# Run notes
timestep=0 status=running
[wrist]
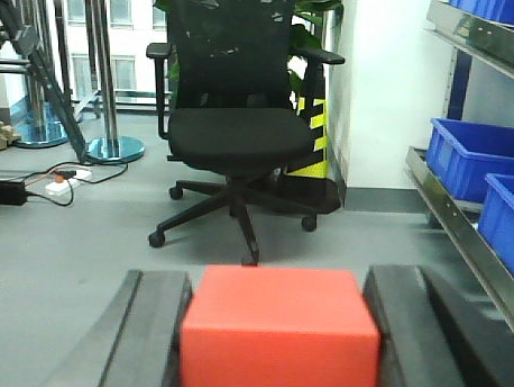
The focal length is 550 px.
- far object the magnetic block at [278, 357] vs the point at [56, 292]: the point at [56, 292]
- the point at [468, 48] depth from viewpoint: 1.49 m
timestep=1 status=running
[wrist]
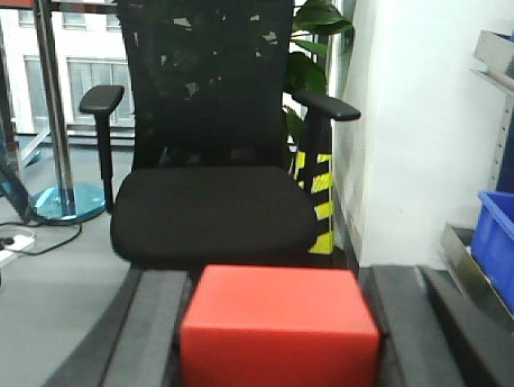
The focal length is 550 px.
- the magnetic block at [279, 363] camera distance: 0.09 m
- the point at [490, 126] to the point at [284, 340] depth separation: 1.39 m
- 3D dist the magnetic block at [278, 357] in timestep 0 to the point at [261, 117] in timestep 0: 1.93 m
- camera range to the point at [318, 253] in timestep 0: 2.04 m
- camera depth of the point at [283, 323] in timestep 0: 0.09 m
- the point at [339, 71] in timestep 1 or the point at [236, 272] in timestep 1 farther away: the point at [339, 71] in timestep 1
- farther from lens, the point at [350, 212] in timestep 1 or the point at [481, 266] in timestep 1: the point at [350, 212] in timestep 1
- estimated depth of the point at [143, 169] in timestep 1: 1.63 m
